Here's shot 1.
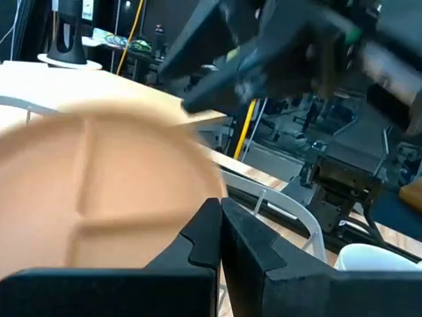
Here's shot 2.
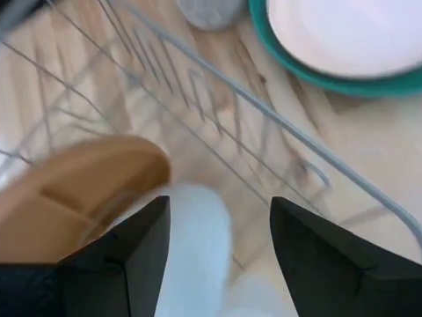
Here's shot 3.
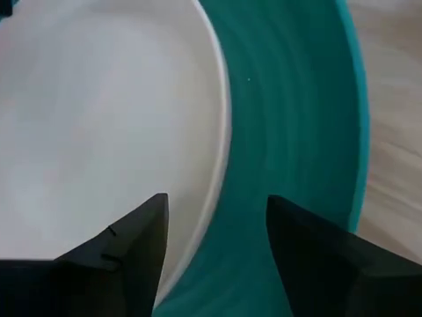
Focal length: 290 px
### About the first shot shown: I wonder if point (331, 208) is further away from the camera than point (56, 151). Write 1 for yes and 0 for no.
1

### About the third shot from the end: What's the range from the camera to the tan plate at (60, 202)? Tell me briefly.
0.137 meters.

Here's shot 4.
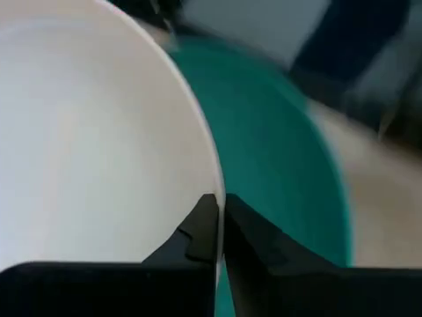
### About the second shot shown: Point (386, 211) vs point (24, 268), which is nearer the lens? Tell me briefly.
Point (24, 268).

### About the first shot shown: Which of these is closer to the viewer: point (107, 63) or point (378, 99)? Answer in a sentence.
Point (378, 99) is closest.

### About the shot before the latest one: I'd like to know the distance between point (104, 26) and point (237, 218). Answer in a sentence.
It's about 0.130 meters.

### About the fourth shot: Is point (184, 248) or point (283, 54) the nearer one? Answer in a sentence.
The nearer one is point (184, 248).

